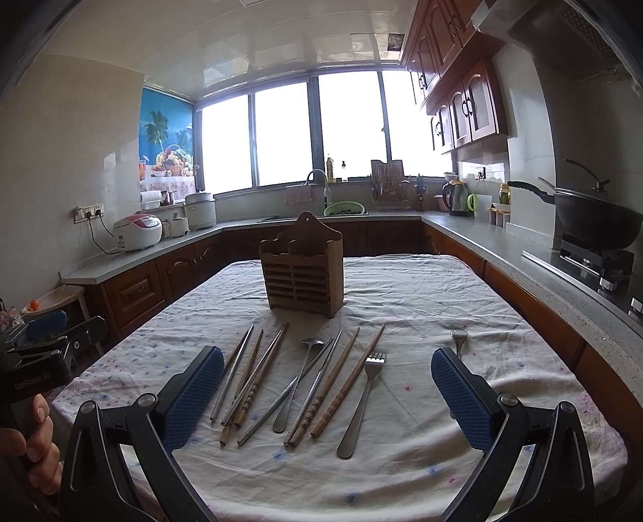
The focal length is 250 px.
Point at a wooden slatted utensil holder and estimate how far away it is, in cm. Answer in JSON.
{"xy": [302, 263], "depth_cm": 43.5}
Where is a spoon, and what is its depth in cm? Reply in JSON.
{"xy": [280, 423], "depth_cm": 22.5}
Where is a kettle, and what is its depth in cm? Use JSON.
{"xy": [454, 192], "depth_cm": 145.2}
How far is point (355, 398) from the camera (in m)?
0.256
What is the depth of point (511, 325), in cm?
33.5
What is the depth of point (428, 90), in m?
1.257
